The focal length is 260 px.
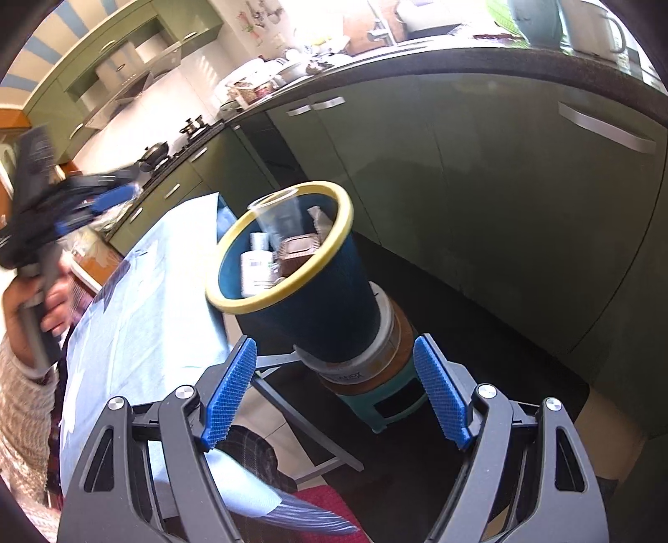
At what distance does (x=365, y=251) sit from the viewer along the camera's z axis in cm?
116.3

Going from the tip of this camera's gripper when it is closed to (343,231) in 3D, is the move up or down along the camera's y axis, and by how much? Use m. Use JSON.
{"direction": "up", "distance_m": 0.085}

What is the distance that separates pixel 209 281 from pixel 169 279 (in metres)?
0.06

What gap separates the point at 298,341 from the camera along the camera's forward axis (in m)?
0.39

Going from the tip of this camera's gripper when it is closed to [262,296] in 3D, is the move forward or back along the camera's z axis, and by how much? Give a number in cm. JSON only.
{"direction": "forward", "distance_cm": 13.3}

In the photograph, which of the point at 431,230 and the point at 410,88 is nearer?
the point at 410,88

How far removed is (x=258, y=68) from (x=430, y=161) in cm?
103.7

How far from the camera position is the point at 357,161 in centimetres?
70.0

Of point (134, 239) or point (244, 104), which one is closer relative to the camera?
point (244, 104)

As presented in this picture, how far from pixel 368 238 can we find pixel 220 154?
130.6 cm

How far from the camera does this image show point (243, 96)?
98.7 centimetres

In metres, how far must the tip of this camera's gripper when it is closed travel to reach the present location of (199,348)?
0.17

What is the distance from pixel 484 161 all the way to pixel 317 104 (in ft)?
1.47

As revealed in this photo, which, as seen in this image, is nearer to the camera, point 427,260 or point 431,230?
point 431,230

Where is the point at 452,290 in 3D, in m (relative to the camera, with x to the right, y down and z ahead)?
(0.435, 0.050, 0.849)

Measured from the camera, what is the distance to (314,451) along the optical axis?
736 mm

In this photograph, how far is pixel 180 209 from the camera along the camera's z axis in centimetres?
49.7

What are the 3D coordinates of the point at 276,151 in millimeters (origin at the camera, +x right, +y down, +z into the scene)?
(-284, -642, 1195)

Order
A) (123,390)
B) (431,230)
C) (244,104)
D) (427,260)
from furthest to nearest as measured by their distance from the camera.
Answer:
(244,104) > (427,260) > (431,230) > (123,390)

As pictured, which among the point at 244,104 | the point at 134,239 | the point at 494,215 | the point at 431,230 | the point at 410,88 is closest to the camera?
the point at 410,88

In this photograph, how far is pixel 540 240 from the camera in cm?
34.6

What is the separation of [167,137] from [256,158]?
1.00 metres

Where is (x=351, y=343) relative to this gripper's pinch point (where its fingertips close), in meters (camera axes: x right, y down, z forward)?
(0.033, 0.077, 0.290)

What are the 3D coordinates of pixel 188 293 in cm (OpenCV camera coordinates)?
(-18.2, 2.2, 29.0)

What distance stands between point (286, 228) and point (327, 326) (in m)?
0.16

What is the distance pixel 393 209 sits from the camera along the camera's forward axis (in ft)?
2.47

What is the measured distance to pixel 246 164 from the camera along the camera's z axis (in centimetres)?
176.4
